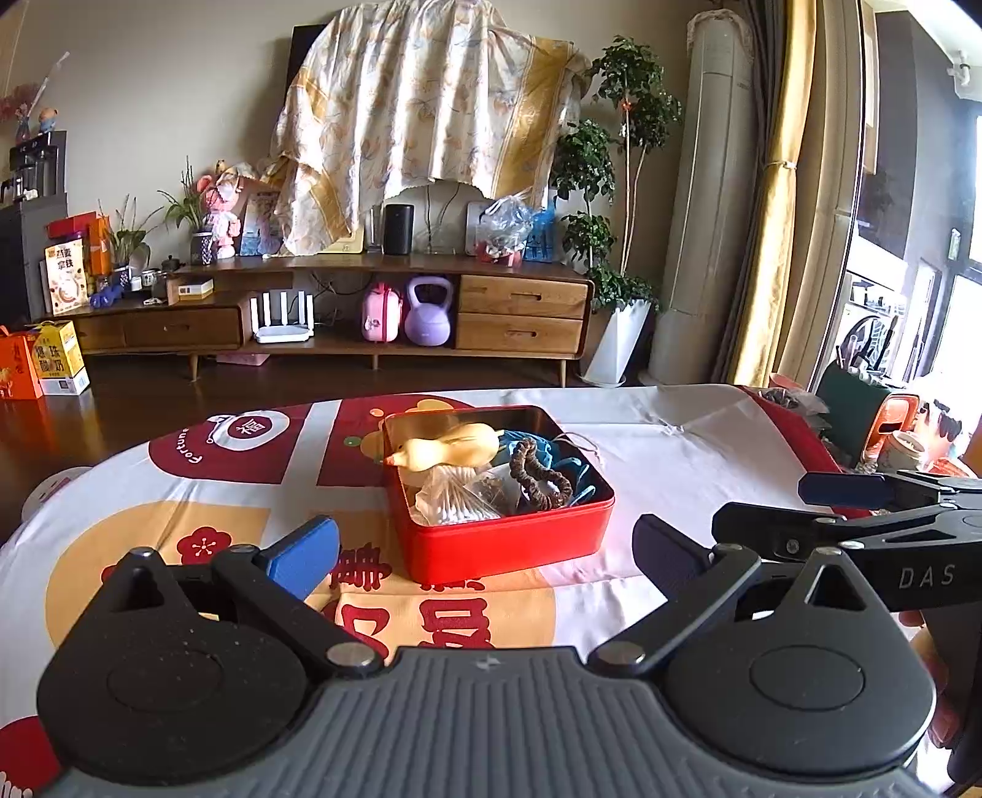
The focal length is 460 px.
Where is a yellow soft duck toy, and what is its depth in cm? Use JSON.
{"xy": [448, 452], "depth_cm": 39.9}
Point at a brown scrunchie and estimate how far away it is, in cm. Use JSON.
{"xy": [544, 476], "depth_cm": 40.1}
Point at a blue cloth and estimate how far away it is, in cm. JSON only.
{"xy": [574, 470], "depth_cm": 41.9}
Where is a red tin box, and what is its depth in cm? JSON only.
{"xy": [504, 544], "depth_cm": 34.9}
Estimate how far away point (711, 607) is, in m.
0.067
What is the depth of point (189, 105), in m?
1.331
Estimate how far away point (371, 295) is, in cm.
163.4
